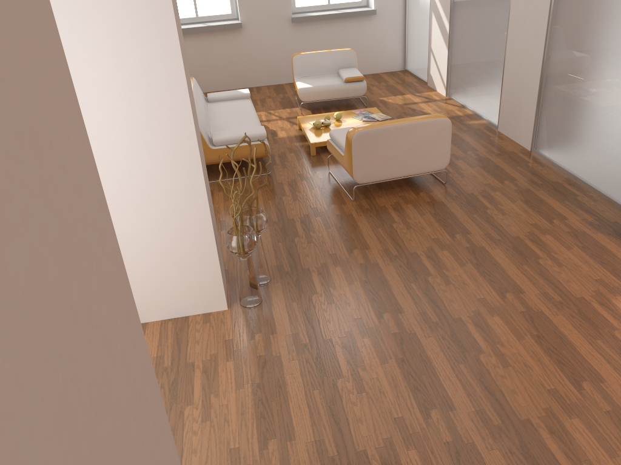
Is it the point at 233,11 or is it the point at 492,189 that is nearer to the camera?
the point at 492,189

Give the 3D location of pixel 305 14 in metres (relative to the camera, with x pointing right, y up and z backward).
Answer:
(-0.08, 3.45, -8.50)

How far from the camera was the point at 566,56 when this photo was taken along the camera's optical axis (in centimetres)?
473

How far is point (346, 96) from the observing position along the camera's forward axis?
7.13 metres

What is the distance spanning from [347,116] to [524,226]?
2.93 meters

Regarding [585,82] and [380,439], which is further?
[585,82]

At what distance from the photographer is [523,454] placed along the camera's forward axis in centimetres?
239

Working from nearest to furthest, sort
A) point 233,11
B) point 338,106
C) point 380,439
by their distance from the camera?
point 380,439
point 338,106
point 233,11

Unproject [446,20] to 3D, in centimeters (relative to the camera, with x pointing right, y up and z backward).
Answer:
(179, 279, -705)

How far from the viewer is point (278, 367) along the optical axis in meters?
2.99

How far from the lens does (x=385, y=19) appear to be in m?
8.58

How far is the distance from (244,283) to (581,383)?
197cm

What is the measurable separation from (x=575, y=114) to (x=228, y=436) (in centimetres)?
400

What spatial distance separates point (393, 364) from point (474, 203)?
211 centimetres

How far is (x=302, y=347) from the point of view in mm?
3118

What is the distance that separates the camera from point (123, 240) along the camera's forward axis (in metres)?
3.14

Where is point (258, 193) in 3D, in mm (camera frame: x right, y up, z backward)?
(-488, 368, -5057)

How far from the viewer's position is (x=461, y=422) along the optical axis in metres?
2.57

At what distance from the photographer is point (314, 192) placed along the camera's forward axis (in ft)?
16.3

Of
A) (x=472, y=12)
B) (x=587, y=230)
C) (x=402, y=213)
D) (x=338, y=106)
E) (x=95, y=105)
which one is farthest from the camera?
(x=338, y=106)

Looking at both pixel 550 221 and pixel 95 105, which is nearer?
pixel 95 105

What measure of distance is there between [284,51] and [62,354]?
854 centimetres

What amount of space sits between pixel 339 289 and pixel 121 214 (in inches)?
57.6
